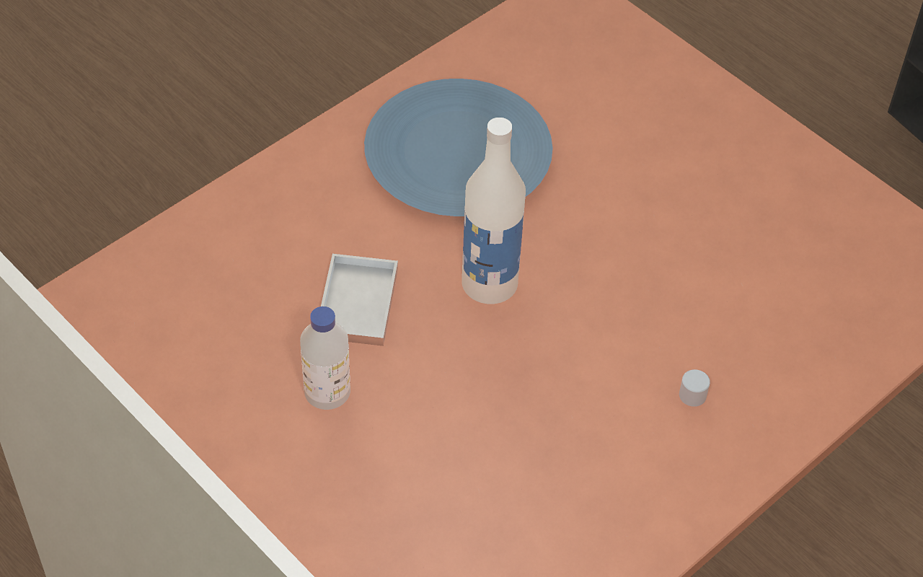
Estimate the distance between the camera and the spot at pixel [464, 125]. 8.0 feet
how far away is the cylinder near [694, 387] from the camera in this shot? 7.0 feet
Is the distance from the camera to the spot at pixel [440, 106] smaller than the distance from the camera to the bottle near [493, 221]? No
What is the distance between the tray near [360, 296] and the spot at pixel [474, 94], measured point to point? 1.3 feet
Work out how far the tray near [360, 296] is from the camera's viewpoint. 7.4 feet
